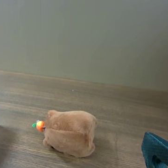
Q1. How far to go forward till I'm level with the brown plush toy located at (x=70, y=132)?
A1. Looks like 0.127 meters.

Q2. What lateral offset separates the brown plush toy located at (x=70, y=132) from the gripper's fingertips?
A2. For the brown plush toy located at (x=70, y=132): 0.002 meters right.

